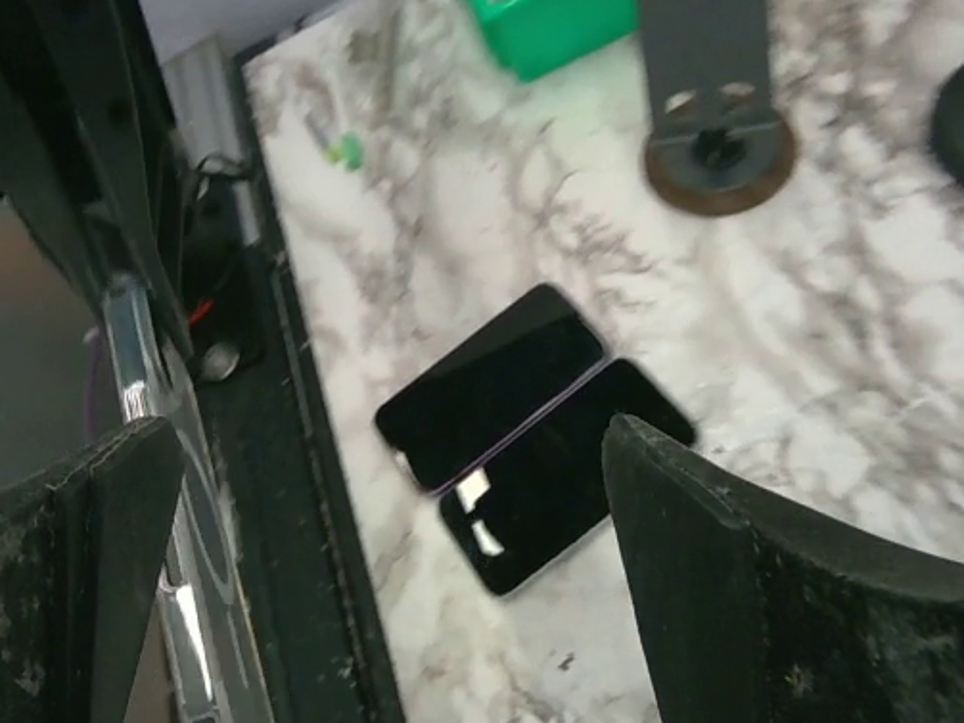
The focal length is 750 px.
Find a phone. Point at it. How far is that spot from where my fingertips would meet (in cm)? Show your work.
Where the fingertips would meet: at (388, 432), depth ≈ 14.9 cm
Phone: at (512, 371), depth ≈ 46.0 cm
Forward = object depth - fingertip depth = 46.0 - 14.9 = 31.1 cm
Right of the fingertips ≈ 6.4 cm
Down from the fingertips ≈ 0.4 cm
Distance = sqrt(forward^2 + right^2 + down^2) = sqrt(31.1^2 + 6.4^2 + 0.4^2) = 31.8 cm
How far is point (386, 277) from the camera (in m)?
0.54
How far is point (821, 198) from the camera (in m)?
0.44
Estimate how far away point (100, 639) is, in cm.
11.0
